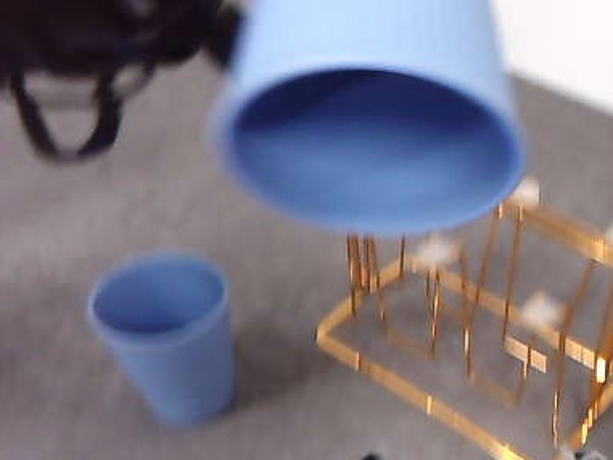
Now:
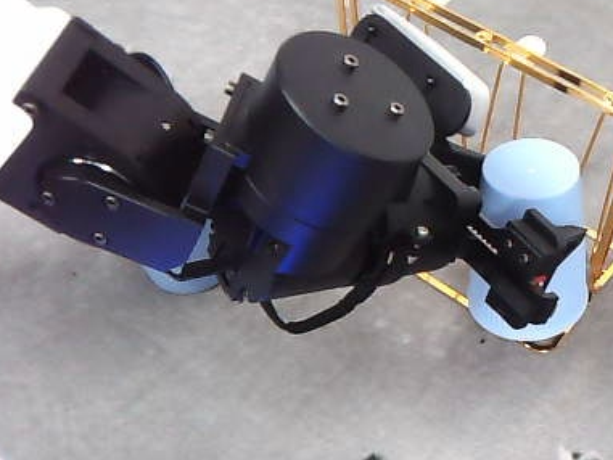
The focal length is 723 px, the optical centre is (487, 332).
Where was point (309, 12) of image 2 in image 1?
hidden
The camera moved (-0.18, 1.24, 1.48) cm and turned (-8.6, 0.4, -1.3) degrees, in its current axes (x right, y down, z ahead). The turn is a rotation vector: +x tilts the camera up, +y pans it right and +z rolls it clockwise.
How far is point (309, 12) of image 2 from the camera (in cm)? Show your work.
Same point in image 1: hidden, so can't triangulate
Depth by eye ~ 71.3 cm
